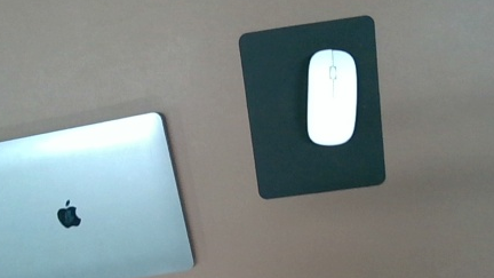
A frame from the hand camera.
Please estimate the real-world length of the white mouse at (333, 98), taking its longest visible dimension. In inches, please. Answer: 4.5 inches
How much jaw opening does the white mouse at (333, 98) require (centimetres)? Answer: 5.7 centimetres
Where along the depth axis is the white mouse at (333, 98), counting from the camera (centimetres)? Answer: 52.4 centimetres
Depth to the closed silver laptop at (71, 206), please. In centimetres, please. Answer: 58.3 centimetres
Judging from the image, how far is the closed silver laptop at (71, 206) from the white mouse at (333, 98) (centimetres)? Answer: 36.2 centimetres
